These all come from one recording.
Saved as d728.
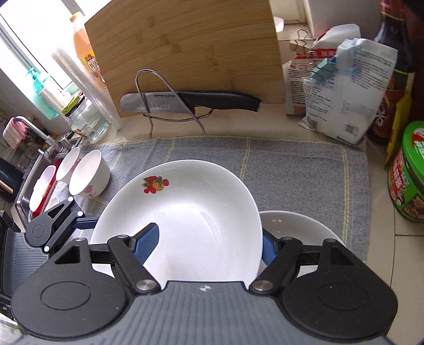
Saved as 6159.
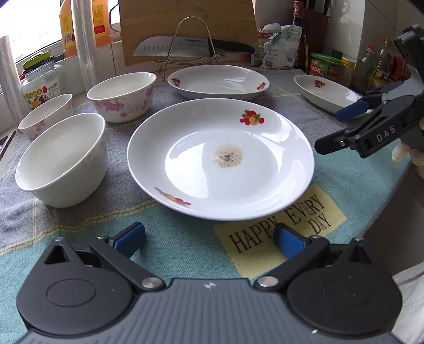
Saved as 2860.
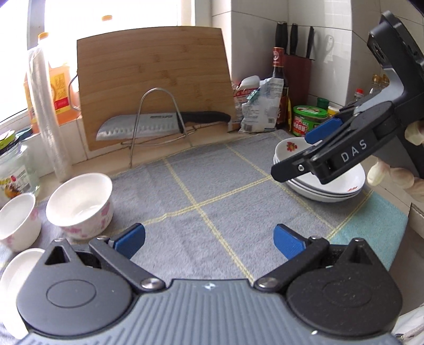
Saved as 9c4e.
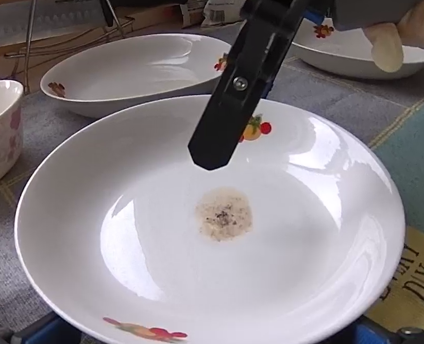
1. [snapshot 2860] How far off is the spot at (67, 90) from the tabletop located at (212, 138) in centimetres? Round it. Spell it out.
thirty-eight centimetres
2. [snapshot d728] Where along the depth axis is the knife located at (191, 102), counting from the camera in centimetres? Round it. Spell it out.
twenty-nine centimetres
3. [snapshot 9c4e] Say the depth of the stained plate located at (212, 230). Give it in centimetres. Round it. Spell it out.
eighteen centimetres
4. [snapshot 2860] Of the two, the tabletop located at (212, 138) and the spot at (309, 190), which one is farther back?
the tabletop located at (212, 138)
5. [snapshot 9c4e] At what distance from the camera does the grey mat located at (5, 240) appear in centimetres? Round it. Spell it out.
twenty centimetres
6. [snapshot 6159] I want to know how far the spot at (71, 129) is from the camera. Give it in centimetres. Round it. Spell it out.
eighteen centimetres
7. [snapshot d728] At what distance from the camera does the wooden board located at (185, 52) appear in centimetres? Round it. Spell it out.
twenty-five centimetres
